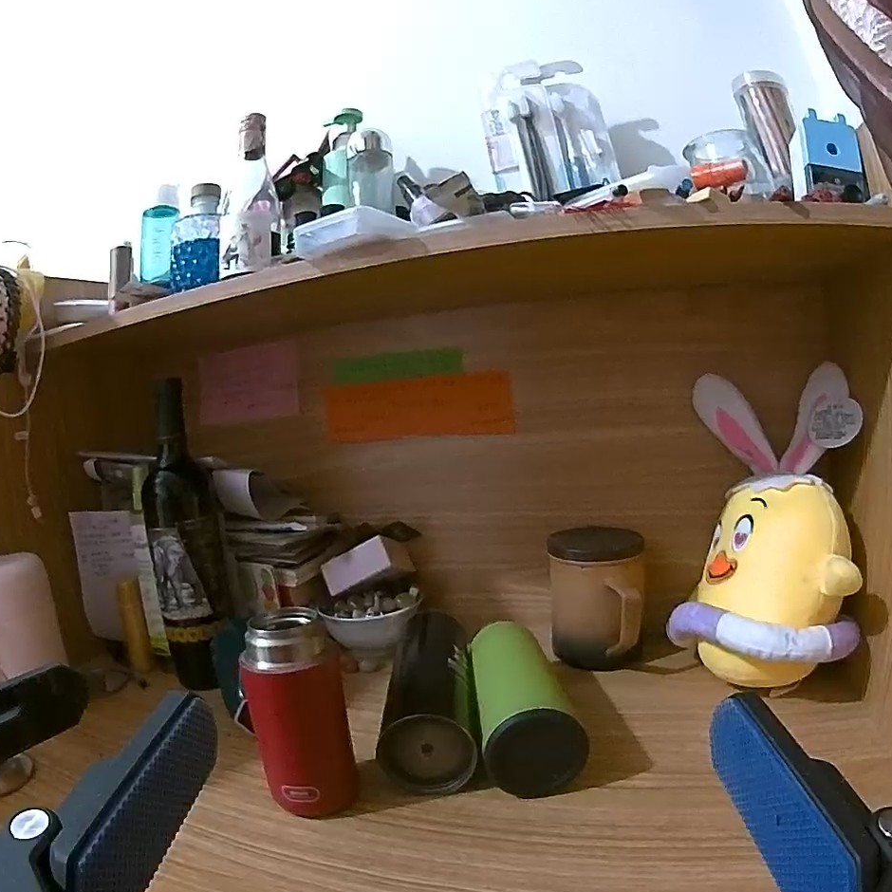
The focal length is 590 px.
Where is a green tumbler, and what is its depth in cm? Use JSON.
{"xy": [532, 736], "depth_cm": 33.9}
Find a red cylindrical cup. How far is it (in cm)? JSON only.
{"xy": [290, 673], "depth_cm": 31.3}
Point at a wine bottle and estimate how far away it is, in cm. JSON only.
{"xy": [179, 506], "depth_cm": 48.6}
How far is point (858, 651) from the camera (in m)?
0.407
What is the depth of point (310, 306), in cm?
47.5
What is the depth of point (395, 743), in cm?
35.8
